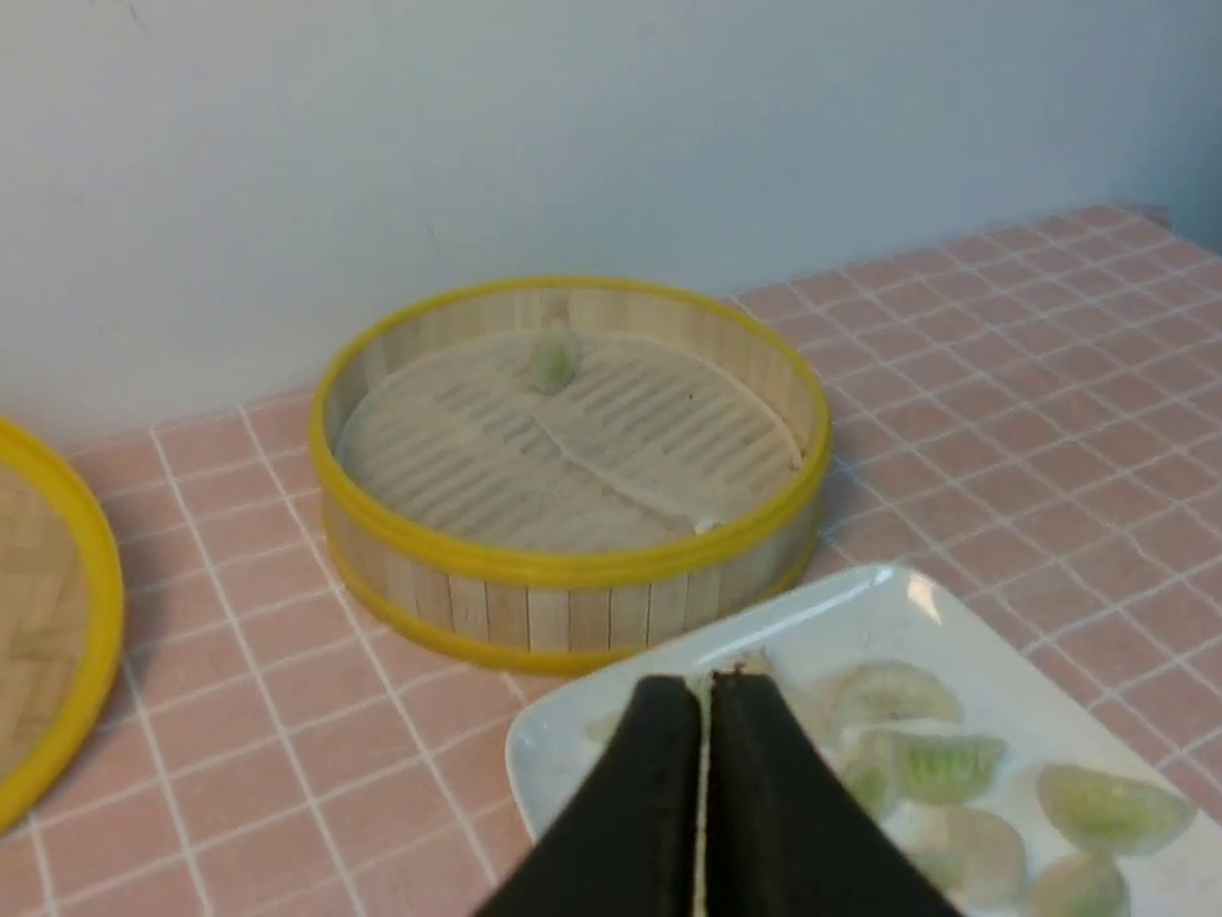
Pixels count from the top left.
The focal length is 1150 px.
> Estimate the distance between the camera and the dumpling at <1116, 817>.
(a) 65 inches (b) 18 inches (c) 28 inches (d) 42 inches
(b)
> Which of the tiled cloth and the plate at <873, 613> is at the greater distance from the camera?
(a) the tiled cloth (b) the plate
(a)
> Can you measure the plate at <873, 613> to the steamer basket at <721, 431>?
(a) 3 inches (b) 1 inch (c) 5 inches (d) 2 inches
(c)
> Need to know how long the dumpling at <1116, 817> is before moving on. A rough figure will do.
2 inches
